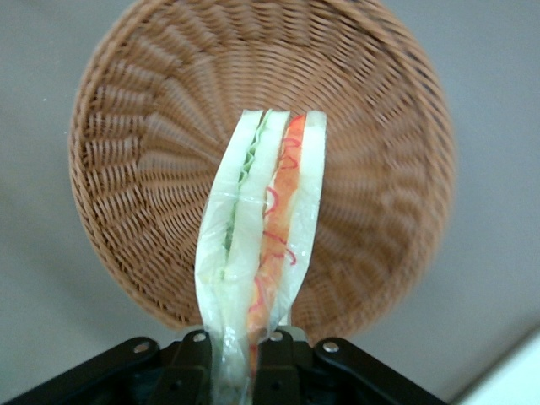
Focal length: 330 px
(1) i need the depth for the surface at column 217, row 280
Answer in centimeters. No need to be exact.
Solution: 13 centimeters
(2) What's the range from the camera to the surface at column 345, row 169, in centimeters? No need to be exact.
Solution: 27 centimeters
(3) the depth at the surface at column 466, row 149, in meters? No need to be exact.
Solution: 0.26 meters
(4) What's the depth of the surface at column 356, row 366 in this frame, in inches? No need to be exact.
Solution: 4 inches
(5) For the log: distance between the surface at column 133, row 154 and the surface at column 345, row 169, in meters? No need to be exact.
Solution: 0.19 meters
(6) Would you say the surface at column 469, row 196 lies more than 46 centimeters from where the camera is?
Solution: No
